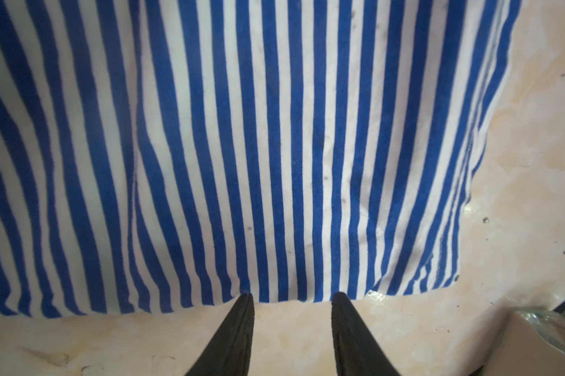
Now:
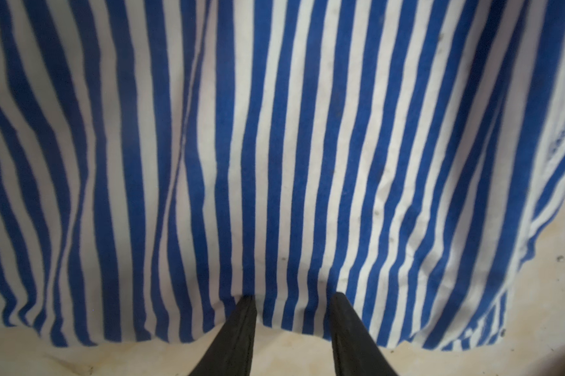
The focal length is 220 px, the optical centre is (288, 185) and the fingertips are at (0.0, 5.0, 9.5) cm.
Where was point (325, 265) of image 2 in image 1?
[288, 231]
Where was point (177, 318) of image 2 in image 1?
[156, 294]
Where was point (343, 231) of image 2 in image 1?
[298, 198]
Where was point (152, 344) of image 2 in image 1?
[129, 327]
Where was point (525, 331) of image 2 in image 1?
[466, 287]
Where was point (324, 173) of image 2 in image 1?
[272, 147]
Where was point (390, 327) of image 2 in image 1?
[356, 281]
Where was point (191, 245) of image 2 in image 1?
[157, 225]
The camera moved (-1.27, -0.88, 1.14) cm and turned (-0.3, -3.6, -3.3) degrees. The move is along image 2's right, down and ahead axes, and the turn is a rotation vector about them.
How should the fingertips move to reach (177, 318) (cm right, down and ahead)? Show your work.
Same point in image 1: (156, 294)
Lens distortion: small
Corrected for the turn = (156, 294) rotated by (0.3, 3.6, 3.3) degrees = (169, 282)
Shift in y = 282 - 318 = -36 px
Pixels from centre = 282 - 185 = 97 px
Depth = (focal length · move down - pixels from centre · move ahead) / shift = (220 · (-0.88) - 97 · 1.14) / (-36) = (-193.6 - 110.58) / (-36) = -304.18 / (-36) = 8.4 cm
Right of the camera ≈ -4.3 cm
Down from the camera ≈ 4.8 cm
From the fingertips = (right, down, depth) - fingertips = (-4.3, 4.8, 8.4) - (0.0, 5.0, 9.5) = (-4.3, -0.2, -1.1) cm
If I closed now, would that point be between the fingertips? maybe
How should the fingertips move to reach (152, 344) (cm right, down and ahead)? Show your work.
Same point in image 1: (129, 327)
Lens distortion: small
Corrected for the turn = (129, 327) rotated by (0.3, 3.6, 3.3) degrees = (142, 311)
Shift in y = 311 - 344 = -33 px
Pixels from centre = 311 - 185 = 126 px
Depth = (focal length · move down - pixels from centre · move ahead) / shift = (220 · (-0.88) - 126 · 1.14) / (-33) = (-193.6 - 143.64) / (-33) = -337.24 / (-33) = 10.2 cm
Right of the camera ≈ -6.3 cm
Down from the camera ≈ 6.9 cm
From the fingertips = (right, down, depth) - fingertips = (-6.3, 6.9, 10.2) - (0.0, 5.0, 9.5) = (-6.3, 1.9, 0.7) cm
If I closed now, would that point be between the fingertips? no
